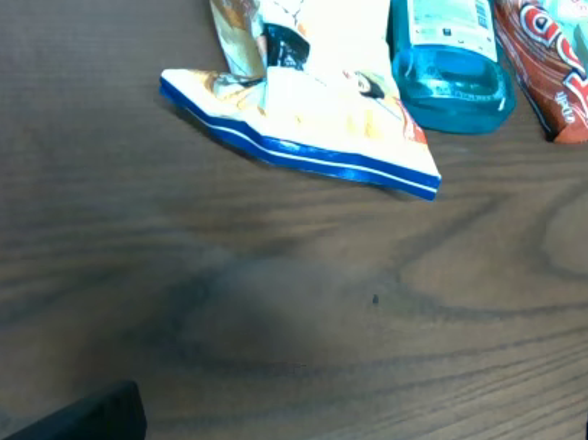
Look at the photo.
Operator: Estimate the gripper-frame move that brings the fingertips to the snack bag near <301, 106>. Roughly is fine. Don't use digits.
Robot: Left: twenty-six millimetres / up: thirty-seven millimetres / forward: one hundred thirty-four millimetres.
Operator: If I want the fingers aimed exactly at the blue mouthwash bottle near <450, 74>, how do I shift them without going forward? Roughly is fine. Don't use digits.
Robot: Right: fifty millimetres / up: forty millimetres.
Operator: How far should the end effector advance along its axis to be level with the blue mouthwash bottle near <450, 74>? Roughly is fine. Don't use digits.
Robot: Two hundred eighteen millimetres.
